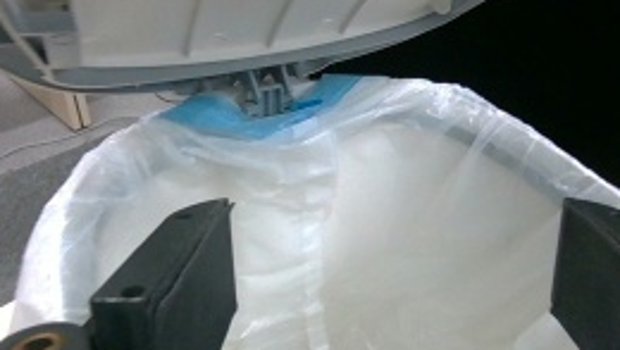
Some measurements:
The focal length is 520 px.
Depth estimate for point x=10, y=108, please. Answer in metres. 1.773 m.
From where this photo was taken, how far away is point x=13, y=179 in metres? 1.503 m.
Judging by depth only, is point x=301, y=110 nearer to the viewer than point x=287, y=308? Yes.
How long would a straight line from point x=301, y=110 to point x=287, y=308 be in metres? 0.118 m.
